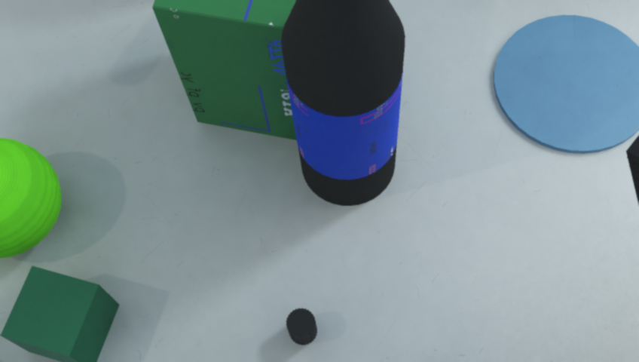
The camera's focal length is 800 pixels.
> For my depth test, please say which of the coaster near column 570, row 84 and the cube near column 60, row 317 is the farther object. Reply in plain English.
Probably the coaster.
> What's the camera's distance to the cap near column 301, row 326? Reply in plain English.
Maybe 44.8 cm.
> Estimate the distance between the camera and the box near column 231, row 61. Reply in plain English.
Its depth is about 44.6 cm.
